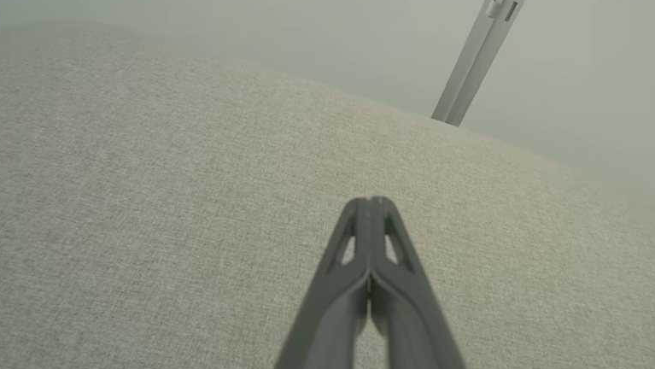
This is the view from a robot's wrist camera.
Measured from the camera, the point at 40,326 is 18.9 centimetres away.
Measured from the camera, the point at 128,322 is 20.0 centimetres away.
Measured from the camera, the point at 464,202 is 34.9 centimetres away.
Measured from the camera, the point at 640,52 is 73.7 centimetres away.
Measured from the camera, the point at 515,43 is 75.5 centimetres away.
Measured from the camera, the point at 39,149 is 27.2 centimetres away.
